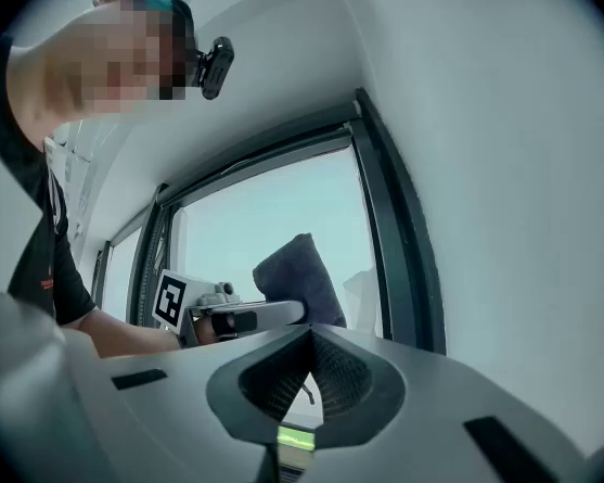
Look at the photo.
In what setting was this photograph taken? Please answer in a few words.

Indoors, beside a window

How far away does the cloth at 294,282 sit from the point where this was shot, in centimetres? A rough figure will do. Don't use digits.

Seventeen centimetres.

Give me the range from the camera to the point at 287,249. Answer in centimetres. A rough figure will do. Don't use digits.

Seventeen centimetres.

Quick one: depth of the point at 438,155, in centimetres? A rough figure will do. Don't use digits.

Twelve centimetres.

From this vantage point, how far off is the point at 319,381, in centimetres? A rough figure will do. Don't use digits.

Eight centimetres.

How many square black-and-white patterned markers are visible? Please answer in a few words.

One marker

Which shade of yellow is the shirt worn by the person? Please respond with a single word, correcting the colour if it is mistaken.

Black

